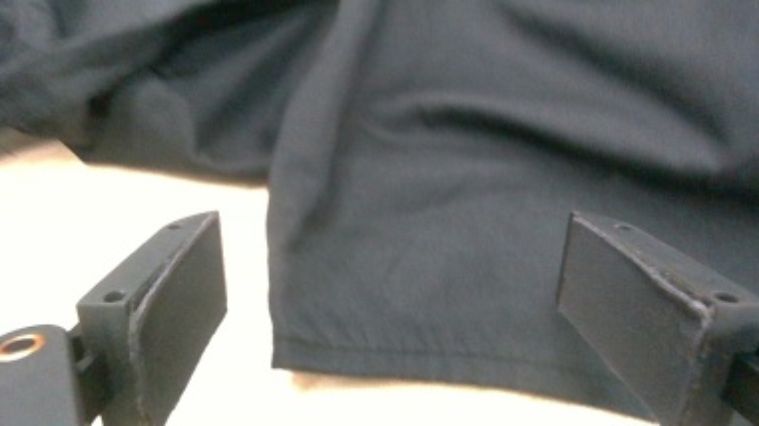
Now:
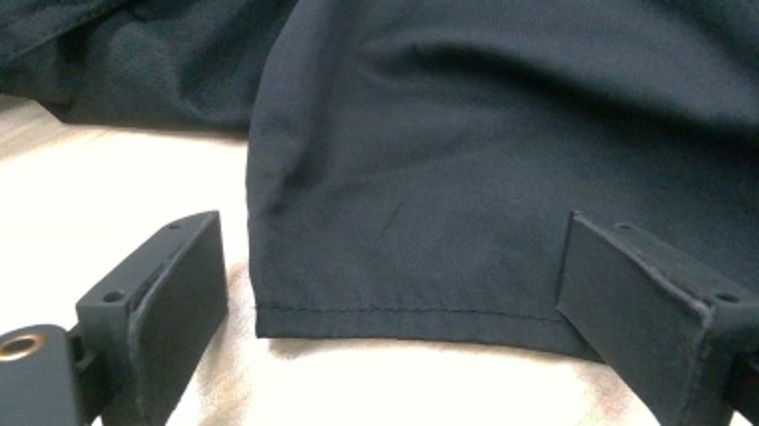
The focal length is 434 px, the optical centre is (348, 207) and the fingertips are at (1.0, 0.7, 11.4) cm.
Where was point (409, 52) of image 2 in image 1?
[414, 111]
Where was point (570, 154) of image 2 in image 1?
[560, 206]
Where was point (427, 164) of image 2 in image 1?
[427, 211]
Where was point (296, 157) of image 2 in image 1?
[314, 197]
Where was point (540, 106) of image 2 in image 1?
[530, 160]
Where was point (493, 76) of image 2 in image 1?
[489, 131]
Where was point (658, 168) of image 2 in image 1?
[637, 211]
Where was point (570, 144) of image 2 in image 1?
[557, 194]
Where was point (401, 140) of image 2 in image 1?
[404, 189]
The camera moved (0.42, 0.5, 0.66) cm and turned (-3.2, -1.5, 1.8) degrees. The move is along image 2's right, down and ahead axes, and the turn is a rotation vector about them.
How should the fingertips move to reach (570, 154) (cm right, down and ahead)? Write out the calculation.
In image 1: (560, 206)
Lens distortion: small
Corrected for the turn = (560, 206) rotated by (3.2, 1.5, -1.8) degrees = (574, 175)
Shift in y = 175 − 154 = 21 px
Pixels from centre = 175 − 207 = -32 px
Depth = (focal length × move down − pixels from centre × move ahead) / shift = (434 × 0.5 − (-32) × 0.66) / 21 = (217 − (-21.12)) / 21 = 238.12 / 21 = 11.3 cm
Right of the camera = (x − centre x) × depth / focal length = (570 − 348) × 11.3 / 434 = 5.8 cm
Down from the camera = (y − centre y) × depth / focal length = (154 − 207) × 11.3 / 434 = -1.4 cm
From the fingertips = (right, down, depth) − fingertips = (5.8, -1.4, 11.3) − (1.0, 0.7, 11.4) = (4.8, -2.1, -0.1) cm
Would the fingertips close on that exact spot? no
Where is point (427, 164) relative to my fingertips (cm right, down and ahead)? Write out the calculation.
In image 1: (427, 211)
Lens distortion: small
Corrected for the turn = (427, 211) rotated by (3.2, 1.5, -1.8) degrees = (439, 184)
Shift in y = 184 − 164 = 20 px
Pixels from centre = 184 − 207 = -23 px
Depth = (focal length × move down − pixels from centre × move ahead) / shift = (434 × 0.5 − (-23) × 0.66) / 20 = (217 − (-15.18)) / 20 = 232.18 / 20 = 11.6 cm
Right of the camera = (x − centre x) × depth / focal length = (427 − 348) × 11.6 / 434 = 2.1 cm
Down from the camera = (y − centre y) × depth / focal length = (164 − 207) × 11.6 / 434 = -1.1 cm
From the fingertips = (right, down, depth) − fingertips = (2.1, -1.1, 11.6) − (1.0, 0.7, 11.4) = (1.1, -1.8, 0.2) cm
Would the fingertips close on that exact spot? maybe
